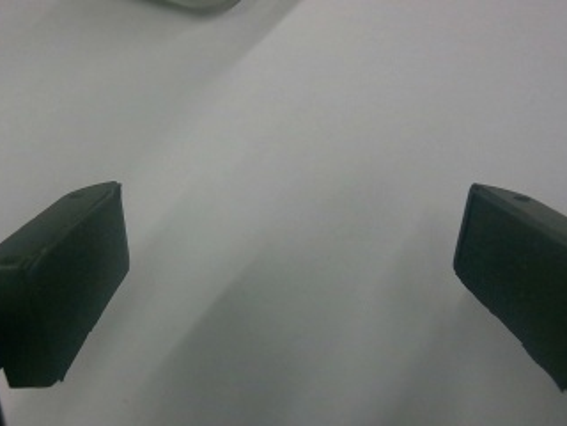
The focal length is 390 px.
Can you tell if pixel (46, 47) is closer to the camera than pixel (419, 87)? Write 1 for yes and 0 for no. Answer: 0
I wonder if pixel (66, 100) is further away from the camera than pixel (387, 174). Write 1 for yes and 0 for no. Answer: 1
Can you see whether pixel (507, 130) or pixel (433, 357) is farther from the camera? Answer: The more distant is pixel (507, 130).
Find the distance between pixel (46, 47) and pixel (442, 54). In m, please. Roughly is fine. Answer: The distance is about 0.20 meters.
If you measured straight from pixel (387, 174) to pixel (419, 87) with a ruler, what would you get? In m, please. Roughly is fine. Answer: They're about 0.04 meters apart.
Pixel (442, 54) — depth? In m, please. Roughly is fine. Answer: The camera is 0.16 meters from pixel (442, 54).
Say how far pixel (433, 357) is from pixel (507, 130). In m, please. Roughly is fine. Answer: Roughly 0.08 meters.
